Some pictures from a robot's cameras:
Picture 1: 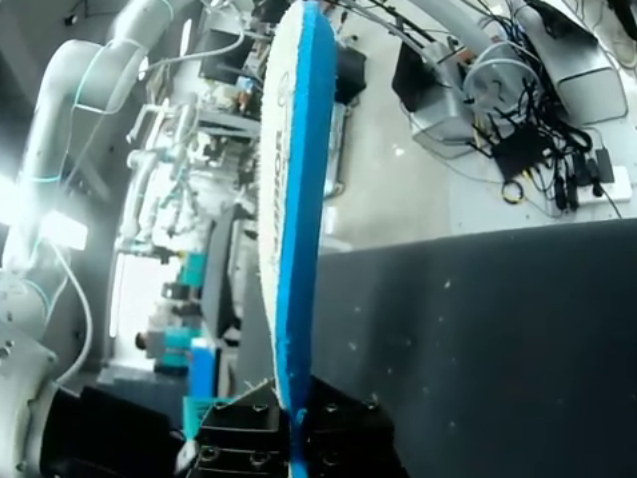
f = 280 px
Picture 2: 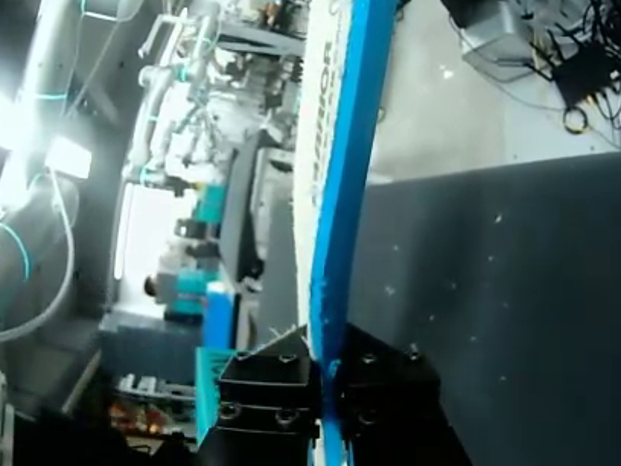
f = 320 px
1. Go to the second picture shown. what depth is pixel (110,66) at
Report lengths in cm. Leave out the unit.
337.6
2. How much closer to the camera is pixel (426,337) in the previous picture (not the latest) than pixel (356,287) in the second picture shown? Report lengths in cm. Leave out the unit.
16.3
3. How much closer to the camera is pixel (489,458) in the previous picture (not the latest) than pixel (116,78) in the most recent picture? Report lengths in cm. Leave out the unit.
352.2
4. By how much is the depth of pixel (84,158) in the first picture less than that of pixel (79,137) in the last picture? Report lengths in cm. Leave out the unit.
51.4
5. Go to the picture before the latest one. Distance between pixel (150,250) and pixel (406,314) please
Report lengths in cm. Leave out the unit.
152.4
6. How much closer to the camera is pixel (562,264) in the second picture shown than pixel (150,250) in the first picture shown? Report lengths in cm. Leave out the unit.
123.2
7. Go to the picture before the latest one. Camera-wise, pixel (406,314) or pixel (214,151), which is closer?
pixel (406,314)
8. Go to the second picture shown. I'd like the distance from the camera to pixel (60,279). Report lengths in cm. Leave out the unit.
335.7
